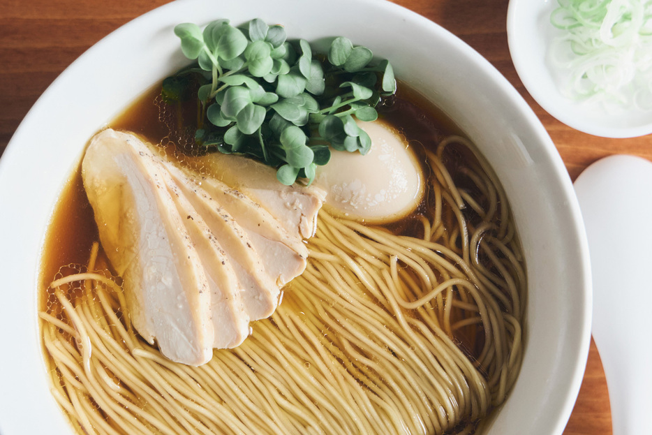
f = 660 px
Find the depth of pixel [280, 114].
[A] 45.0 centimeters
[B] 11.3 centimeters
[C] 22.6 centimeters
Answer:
C
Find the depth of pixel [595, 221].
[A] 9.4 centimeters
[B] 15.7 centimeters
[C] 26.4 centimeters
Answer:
C
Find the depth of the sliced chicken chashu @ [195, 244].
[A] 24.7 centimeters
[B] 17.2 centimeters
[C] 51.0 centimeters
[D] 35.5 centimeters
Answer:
A
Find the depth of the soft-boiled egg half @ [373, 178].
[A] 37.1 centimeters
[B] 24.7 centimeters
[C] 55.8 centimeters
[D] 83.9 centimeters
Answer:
B
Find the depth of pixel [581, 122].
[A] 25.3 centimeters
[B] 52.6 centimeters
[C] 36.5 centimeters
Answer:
A
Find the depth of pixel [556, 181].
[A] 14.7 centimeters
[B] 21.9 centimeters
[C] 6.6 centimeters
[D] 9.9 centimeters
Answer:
B
